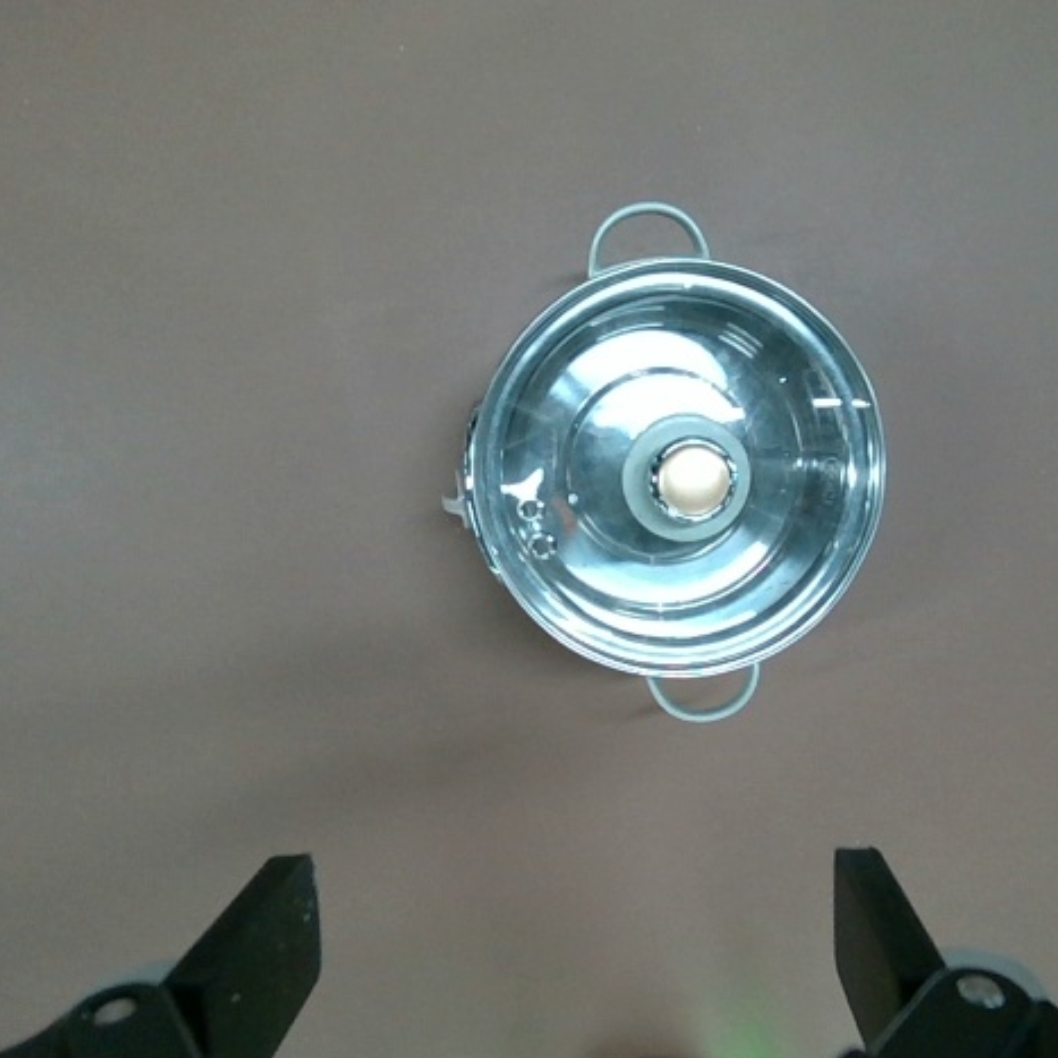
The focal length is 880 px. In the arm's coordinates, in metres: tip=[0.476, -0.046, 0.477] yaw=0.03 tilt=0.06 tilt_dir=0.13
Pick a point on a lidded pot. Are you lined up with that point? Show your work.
Lidded pot: at (680, 499)
Where the gripper would land: (577, 572)
Offset right in the image: about 0.055 m
Offset up in the image: about 0.051 m
Image right, in the arm's axes = (cos(yaw), sin(yaw)) = (cos(0.03), sin(0.03)) = (1.000, 0.030)
Image up, in the arm's axes = (-sin(yaw), cos(yaw)) = (-0.030, 1.000)
Move = offset right * image right + offset up * image up = 0.055 * (1.000, 0.030) + 0.051 * (-0.030, 1.000) = (0.053, 0.053) m
Target = tip + move = (0.476, -0.046) + (0.053, 0.053) = (0.529, 0.007) m
Distance to move = sqrt(0.053^2 + 0.053^2) = 0.075 m
Lined up (within 0.02 m)? 0.075 >= 0.02, so no
